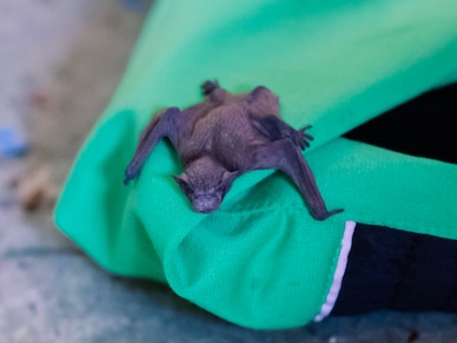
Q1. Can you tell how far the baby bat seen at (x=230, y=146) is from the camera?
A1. 0.264 m.

